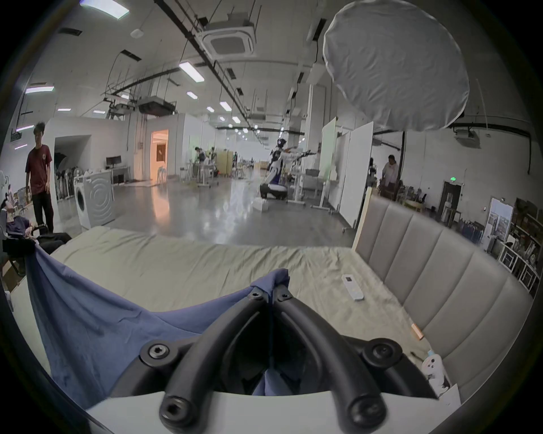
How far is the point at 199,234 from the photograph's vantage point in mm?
1959

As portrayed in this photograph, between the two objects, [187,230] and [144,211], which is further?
[144,211]

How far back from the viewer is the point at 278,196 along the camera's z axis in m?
4.007

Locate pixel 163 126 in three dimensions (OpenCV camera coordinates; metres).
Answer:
(-4.831, -4.050, 5.304)

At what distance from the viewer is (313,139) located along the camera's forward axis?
5.131m

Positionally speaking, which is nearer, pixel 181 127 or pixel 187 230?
pixel 187 230

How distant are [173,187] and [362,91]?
552.3cm

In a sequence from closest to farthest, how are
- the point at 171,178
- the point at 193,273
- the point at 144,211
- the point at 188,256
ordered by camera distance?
the point at 193,273 < the point at 188,256 < the point at 144,211 < the point at 171,178

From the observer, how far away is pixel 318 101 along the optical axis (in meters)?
4.689

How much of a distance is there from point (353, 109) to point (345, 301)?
735.4cm

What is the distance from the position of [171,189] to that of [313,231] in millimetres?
4426

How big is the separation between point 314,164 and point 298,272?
516.2 cm

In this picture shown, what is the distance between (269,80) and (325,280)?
24.544 ft

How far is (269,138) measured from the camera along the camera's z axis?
6809 millimetres

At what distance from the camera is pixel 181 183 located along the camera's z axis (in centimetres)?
542.3

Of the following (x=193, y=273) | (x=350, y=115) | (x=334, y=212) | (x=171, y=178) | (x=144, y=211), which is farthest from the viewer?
(x=171, y=178)

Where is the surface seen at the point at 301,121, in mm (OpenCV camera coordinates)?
(1342, -4377, 6392)

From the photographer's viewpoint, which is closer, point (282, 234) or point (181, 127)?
point (282, 234)

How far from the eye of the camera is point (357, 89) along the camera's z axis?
2.122 ft

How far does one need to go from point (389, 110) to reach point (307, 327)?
1088 millimetres

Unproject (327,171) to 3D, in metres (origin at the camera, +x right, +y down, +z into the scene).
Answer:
(1.286, -1.040, 3.449)

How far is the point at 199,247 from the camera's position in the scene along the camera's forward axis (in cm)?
80.0

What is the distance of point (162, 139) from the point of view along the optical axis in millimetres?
5574
